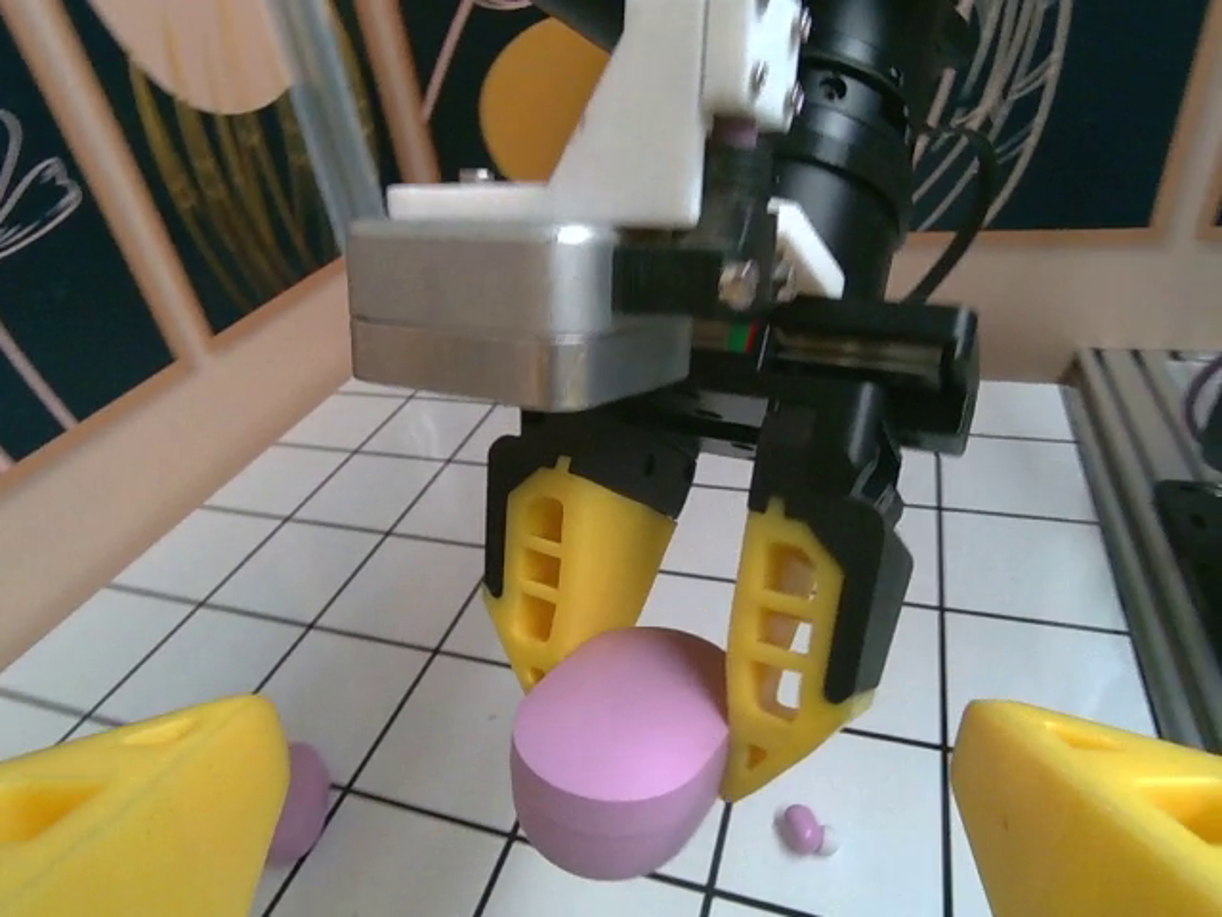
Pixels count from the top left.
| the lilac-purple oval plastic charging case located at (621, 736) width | 1.6 inches |
